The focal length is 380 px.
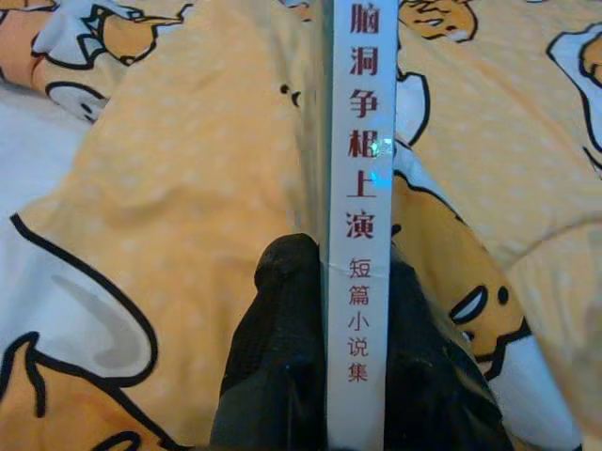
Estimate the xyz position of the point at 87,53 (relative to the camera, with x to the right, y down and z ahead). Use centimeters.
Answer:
(-21.0, -16.9, 36.7)

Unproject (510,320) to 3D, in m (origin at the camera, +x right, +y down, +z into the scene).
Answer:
(0.124, 0.056, 0.229)

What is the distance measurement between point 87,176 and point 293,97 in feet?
0.54

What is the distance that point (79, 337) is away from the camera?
0.762ft

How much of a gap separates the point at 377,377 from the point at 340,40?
5.5 cm

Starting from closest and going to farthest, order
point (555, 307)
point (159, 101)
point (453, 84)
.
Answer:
point (555, 307) → point (159, 101) → point (453, 84)

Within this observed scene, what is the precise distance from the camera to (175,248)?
0.25 m

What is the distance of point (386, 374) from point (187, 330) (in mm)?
192

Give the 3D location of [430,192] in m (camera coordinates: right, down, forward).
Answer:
(0.092, -0.025, 0.278)

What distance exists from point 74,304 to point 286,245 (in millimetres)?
213

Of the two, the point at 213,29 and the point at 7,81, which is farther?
the point at 7,81

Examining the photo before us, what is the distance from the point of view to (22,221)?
269 mm

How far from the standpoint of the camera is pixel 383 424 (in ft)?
0.20

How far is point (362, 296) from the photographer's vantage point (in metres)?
0.06

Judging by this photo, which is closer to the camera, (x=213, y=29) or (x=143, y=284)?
(x=143, y=284)

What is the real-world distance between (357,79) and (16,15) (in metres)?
0.53

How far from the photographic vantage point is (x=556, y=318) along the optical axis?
0.26 m

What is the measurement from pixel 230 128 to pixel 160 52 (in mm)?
138

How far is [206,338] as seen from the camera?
0.745 ft

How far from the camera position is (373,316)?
6.2 centimetres

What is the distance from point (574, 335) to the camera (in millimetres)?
261

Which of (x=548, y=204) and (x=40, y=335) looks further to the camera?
(x=548, y=204)

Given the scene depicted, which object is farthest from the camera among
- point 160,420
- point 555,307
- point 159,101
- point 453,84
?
point 453,84
